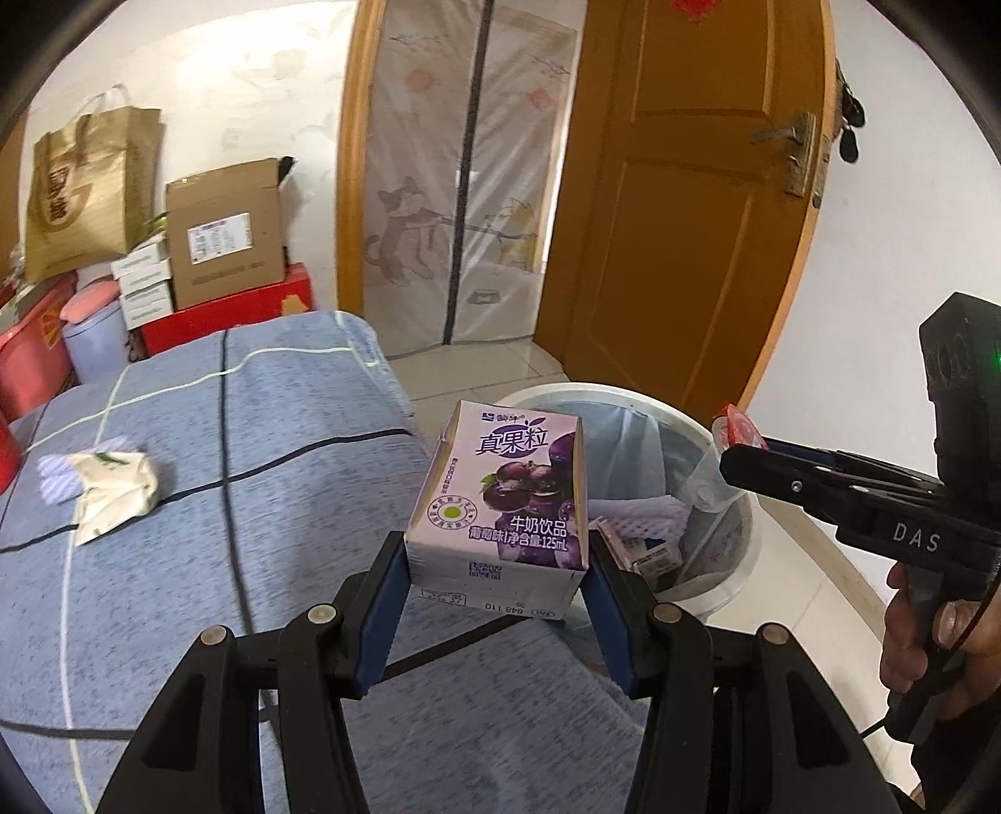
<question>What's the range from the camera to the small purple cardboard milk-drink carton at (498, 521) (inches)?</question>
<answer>around 4.2 inches</answer>
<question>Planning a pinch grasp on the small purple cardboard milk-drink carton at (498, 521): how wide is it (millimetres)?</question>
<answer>around 50 millimetres</answer>
